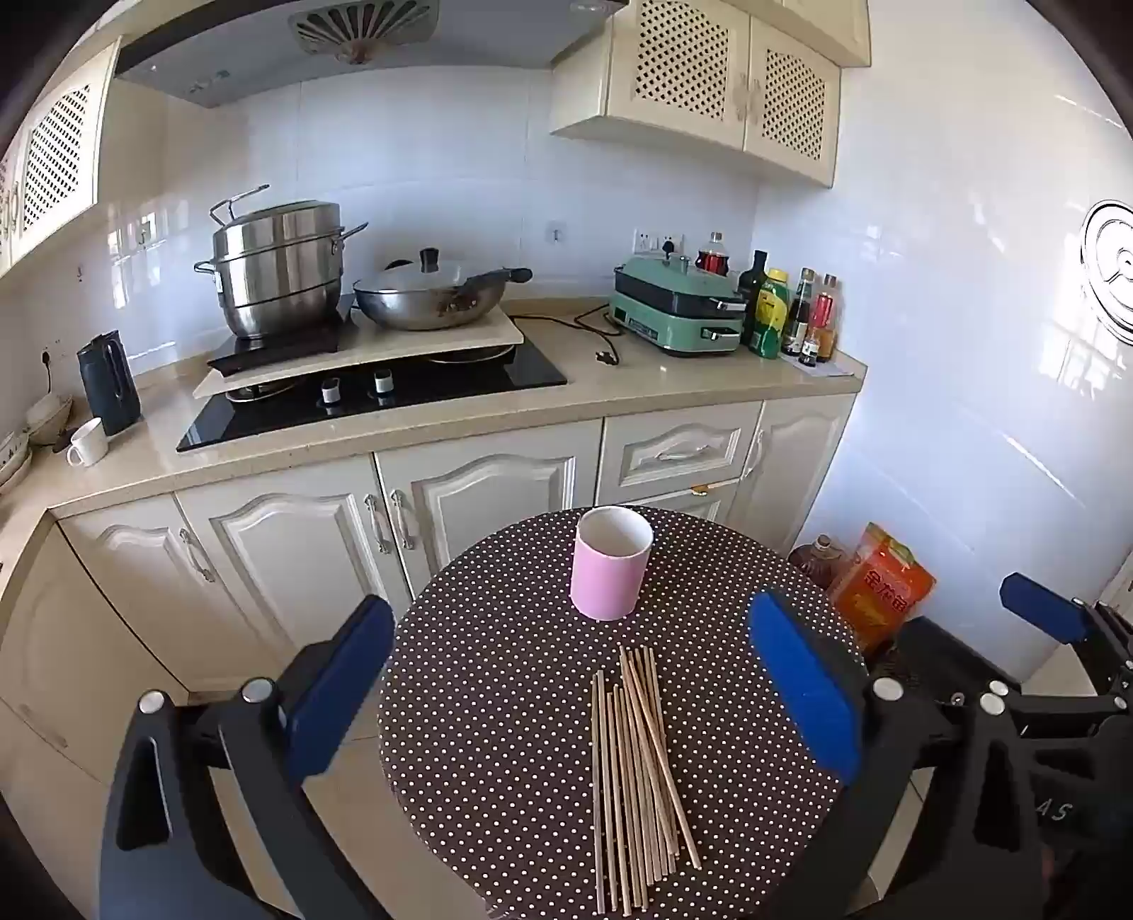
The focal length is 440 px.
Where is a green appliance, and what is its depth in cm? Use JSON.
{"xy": [682, 308], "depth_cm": 87.5}
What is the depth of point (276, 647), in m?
0.813
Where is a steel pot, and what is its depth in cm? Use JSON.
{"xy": [438, 295], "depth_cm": 68.2}
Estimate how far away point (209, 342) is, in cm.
84.8
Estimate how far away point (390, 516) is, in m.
0.727
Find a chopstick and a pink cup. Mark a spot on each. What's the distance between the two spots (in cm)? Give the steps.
Chopstick: at (595, 720), depth ≈ 37.2 cm
Pink cup: at (611, 538), depth ≈ 48.7 cm
Offset across the image ≈ 16.6 cm
Depth offset = 48.7 - 37.2 = 11.5 cm
Distance = √(offset across the image² + depth offset²) = √(16.6² + 11.5²) = 20.2 cm
